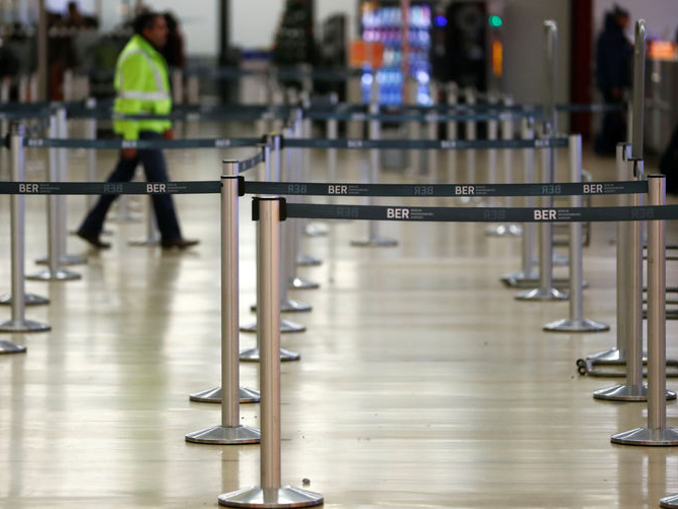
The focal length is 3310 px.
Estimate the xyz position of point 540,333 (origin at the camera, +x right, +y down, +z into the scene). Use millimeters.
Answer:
(1068, 420, 17516)

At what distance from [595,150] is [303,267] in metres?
22.3

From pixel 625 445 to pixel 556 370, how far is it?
10.3 feet

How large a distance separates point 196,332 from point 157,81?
7.01 metres

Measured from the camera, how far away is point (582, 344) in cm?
1683

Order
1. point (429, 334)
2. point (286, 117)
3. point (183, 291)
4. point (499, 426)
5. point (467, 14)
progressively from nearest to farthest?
point (499, 426)
point (429, 334)
point (183, 291)
point (286, 117)
point (467, 14)

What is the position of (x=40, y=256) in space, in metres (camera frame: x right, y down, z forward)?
(-2.18, 0.01, 24.16)

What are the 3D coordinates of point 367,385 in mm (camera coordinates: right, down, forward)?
(128, 579, 14617)

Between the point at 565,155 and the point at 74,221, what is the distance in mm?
14334

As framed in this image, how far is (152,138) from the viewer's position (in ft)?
78.3

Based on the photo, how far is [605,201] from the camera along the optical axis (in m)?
30.5

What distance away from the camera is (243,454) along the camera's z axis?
39.4 feet

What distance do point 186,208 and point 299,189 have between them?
62.6 ft

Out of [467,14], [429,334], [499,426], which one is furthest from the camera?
[467,14]

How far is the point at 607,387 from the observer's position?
14.5 meters

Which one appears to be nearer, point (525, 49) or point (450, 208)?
point (450, 208)

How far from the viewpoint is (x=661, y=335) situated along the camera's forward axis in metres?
12.0

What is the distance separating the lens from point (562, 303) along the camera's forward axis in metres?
19.6

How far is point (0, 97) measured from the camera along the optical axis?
138 ft

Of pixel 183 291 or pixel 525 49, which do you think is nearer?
pixel 183 291

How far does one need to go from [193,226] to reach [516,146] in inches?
389

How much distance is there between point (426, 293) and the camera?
20563 millimetres

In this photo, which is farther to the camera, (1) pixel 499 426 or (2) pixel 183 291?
(2) pixel 183 291
